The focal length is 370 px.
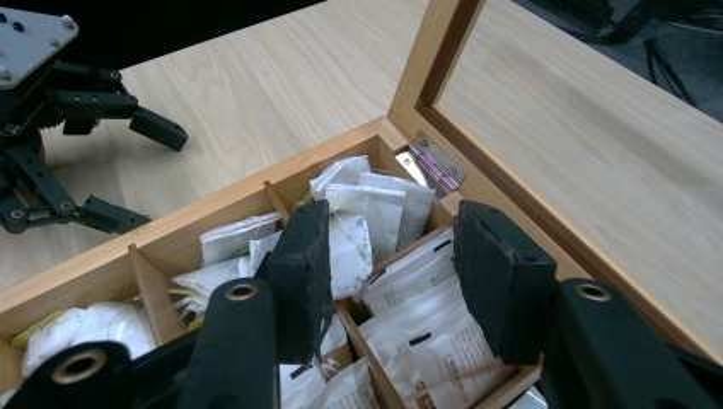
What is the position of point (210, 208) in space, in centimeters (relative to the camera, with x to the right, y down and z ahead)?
(-7.5, 0.2, 18.6)

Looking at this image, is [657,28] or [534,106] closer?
[534,106]

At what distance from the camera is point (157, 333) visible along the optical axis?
5.98 inches

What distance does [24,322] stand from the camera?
0.554 feet

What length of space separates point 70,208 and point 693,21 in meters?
2.080

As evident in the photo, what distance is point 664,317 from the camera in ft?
0.386

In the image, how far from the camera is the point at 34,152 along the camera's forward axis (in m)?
0.224

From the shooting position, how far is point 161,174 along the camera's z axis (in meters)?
0.294

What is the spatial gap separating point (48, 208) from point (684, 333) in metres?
0.311

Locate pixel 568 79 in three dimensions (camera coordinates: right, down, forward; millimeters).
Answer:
(196, -118, 347)

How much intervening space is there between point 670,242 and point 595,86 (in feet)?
0.539

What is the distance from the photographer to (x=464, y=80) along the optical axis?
350mm

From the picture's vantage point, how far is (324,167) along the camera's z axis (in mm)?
204

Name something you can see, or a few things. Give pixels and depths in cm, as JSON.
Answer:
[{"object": "divider", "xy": [357, 341], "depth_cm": 14.9}]

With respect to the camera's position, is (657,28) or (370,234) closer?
(370,234)

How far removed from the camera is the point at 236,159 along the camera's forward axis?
0.301 meters

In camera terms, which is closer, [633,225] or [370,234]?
[370,234]

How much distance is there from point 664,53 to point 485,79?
1498 millimetres
